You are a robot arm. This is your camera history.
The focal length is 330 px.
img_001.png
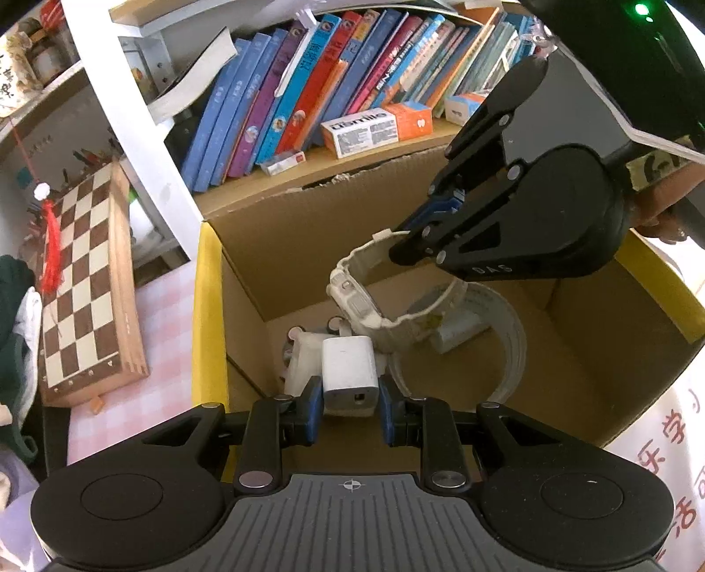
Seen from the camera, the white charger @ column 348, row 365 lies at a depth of 5.5 inches.
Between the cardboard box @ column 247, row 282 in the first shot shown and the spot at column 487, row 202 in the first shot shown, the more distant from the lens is the cardboard box @ column 247, row 282 in the first shot shown.
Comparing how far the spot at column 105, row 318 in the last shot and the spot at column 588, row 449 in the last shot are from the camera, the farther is the spot at column 105, row 318 in the last shot.
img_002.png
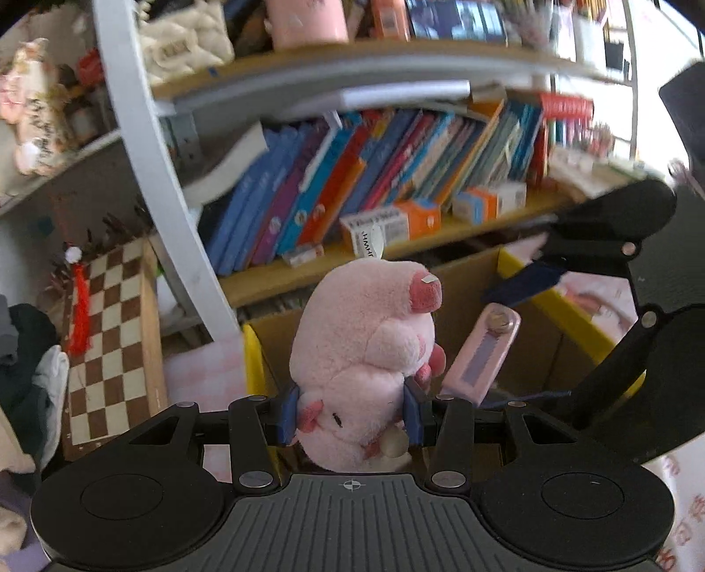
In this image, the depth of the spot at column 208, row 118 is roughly 19.2 inches.
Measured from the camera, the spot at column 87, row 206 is 19.0 inches away.
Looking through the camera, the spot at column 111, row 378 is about 10.9 inches away.
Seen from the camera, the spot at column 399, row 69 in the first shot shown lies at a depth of 14.8 inches.
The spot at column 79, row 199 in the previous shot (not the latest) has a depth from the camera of 11.4 inches.
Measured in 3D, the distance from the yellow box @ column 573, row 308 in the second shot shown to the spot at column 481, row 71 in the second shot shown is 23.1 inches.
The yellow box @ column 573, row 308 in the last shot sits 8.0 inches from the camera.
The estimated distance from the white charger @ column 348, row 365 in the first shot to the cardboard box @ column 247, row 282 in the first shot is 5.7 inches.
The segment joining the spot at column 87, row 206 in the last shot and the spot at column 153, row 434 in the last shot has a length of 26.6 inches.
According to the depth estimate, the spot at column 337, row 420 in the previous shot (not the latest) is 8.7 inches from the camera.
